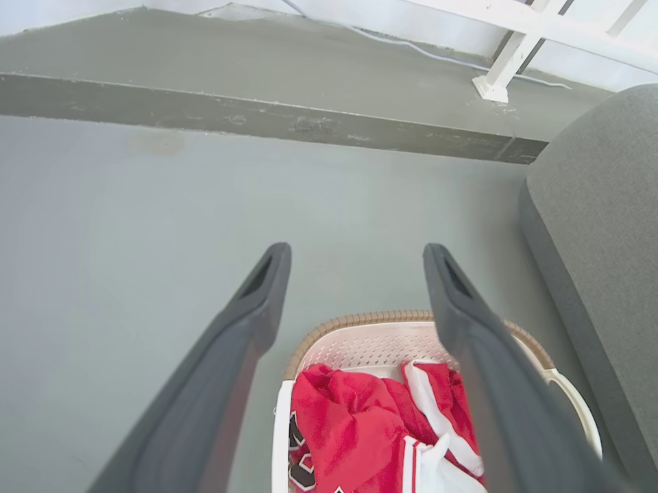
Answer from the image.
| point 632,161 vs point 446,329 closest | point 446,329 |
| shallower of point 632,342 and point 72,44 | point 632,342 |
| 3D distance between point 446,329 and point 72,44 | 70.8 cm |
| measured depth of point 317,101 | 58.5 cm |
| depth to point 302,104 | 57.1 cm |
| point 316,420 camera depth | 31.6 cm |
